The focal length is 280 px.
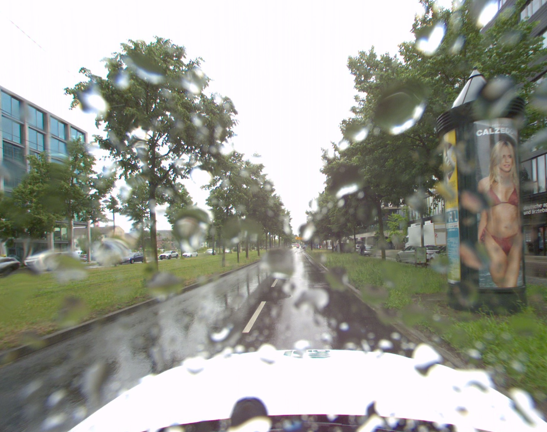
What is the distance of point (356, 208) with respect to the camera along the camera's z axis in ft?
67.9

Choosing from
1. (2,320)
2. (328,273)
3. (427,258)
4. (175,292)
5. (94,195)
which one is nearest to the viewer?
(2,320)

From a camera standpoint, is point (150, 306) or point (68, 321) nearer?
point (68, 321)

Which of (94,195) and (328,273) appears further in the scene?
(94,195)

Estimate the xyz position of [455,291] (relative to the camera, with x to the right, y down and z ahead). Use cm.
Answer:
(404, 164, 573)

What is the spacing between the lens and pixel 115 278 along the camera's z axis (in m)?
15.7

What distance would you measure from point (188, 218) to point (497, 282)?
43281 mm

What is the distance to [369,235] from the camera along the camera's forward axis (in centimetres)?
7385

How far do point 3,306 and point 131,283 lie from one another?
4923 mm

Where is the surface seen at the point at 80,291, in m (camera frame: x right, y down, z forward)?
(-7.10, 2.81, 11.17)

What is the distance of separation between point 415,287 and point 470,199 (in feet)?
11.1

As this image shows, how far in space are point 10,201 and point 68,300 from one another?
102 ft

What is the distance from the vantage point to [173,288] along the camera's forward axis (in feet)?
32.7

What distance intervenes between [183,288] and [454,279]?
343 inches

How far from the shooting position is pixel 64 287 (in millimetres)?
12750

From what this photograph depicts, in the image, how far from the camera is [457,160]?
19.3 ft

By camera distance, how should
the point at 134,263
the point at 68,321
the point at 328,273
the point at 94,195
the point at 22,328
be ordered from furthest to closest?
1. the point at 134,263
2. the point at 94,195
3. the point at 328,273
4. the point at 68,321
5. the point at 22,328

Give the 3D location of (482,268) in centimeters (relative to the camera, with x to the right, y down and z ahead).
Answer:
(435, 107, 535)

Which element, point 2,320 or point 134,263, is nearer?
point 2,320

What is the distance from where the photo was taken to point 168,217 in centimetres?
4052

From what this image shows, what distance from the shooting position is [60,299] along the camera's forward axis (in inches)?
366

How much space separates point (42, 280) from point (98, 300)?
11633 millimetres

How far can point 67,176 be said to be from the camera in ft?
74.2
